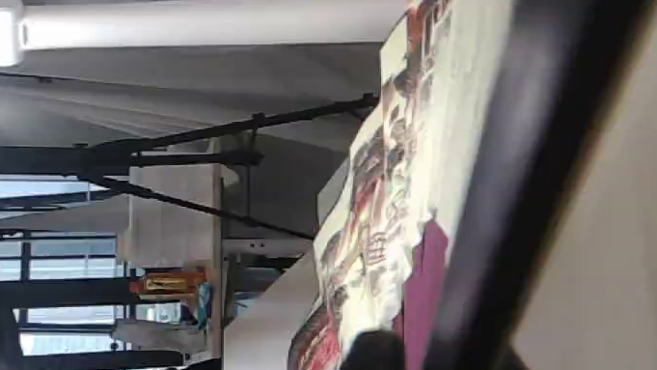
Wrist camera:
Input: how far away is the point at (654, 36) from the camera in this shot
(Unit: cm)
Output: Its depth is about 42.1 centimetres.
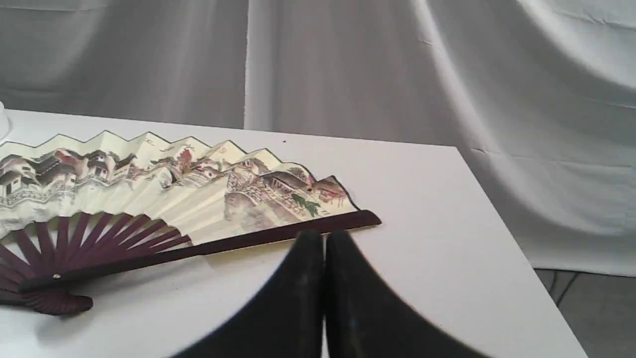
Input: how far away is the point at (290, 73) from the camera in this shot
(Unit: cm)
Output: Its depth is about 139.8 centimetres.
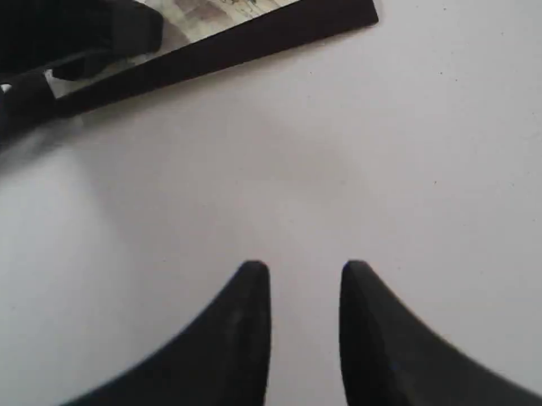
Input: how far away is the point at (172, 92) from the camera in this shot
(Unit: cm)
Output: Its depth is about 31.8 centimetres.
